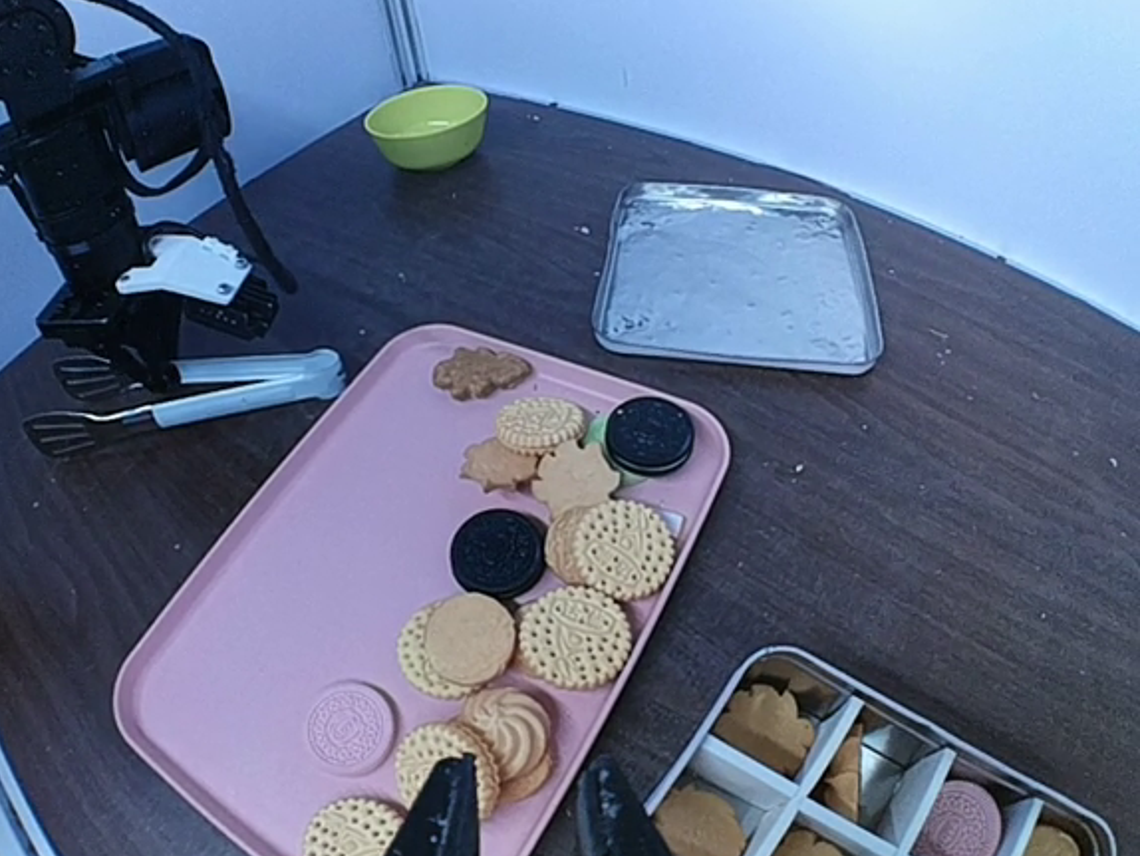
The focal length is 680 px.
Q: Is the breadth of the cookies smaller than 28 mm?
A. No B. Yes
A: A
